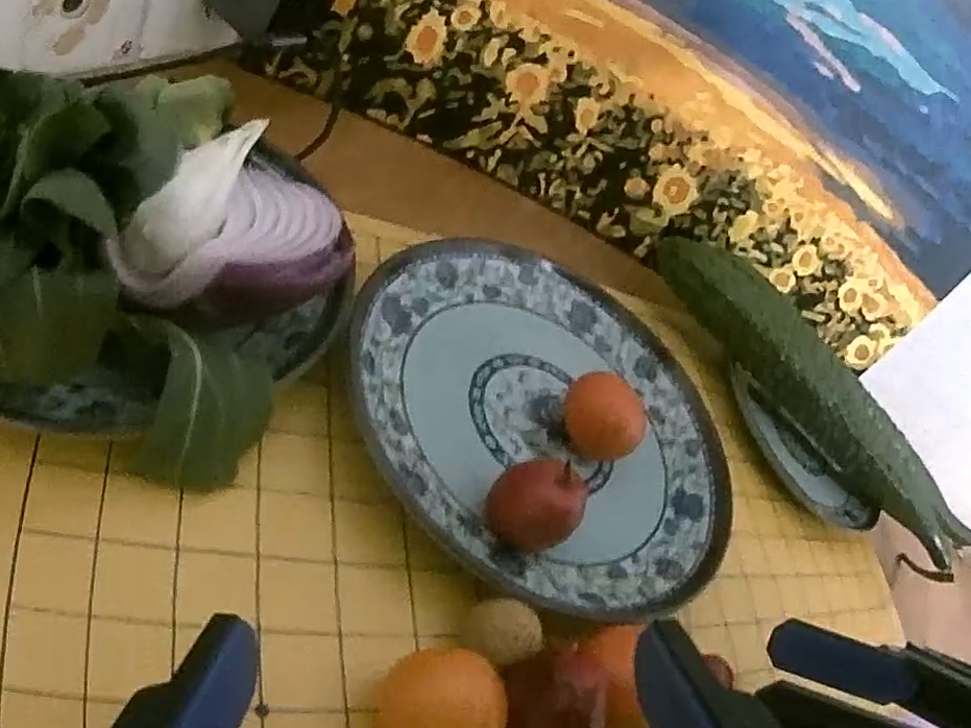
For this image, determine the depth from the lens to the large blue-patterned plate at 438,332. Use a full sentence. The z-distance from the camera to the large blue-patterned plate at 438,332 is 25.0 centimeters.
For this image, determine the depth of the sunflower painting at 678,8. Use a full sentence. The z-distance from the camera to the sunflower painting at 678,8 is 26.2 centimeters.
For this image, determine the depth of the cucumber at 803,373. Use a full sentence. The z-distance from the camera to the cucumber at 803,373 is 30.5 centimeters.
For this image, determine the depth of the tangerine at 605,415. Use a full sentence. The z-distance from the camera to the tangerine at 605,415 is 23.3 centimeters.
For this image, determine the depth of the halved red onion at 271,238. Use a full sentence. The z-distance from the camera to the halved red onion at 271,238 is 17.2 centimeters.
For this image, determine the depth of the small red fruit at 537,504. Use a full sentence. The z-distance from the camera to the small red fruit at 537,504 is 19.4 centimeters.
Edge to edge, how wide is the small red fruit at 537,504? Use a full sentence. The small red fruit at 537,504 is approximately 3.3 centimeters in width.
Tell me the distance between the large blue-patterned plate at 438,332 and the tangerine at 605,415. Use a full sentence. A straight line from the large blue-patterned plate at 438,332 to the tangerine at 605,415 would be 7.3 centimeters long.
